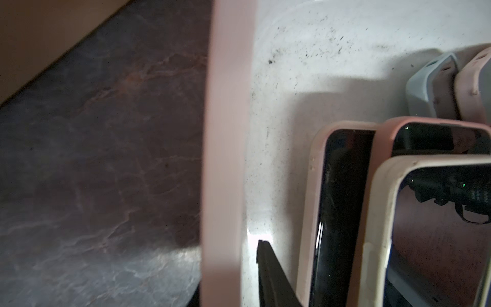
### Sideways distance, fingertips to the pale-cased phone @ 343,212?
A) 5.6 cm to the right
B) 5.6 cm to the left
A

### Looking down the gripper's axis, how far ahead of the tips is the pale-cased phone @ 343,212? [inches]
0.4 in

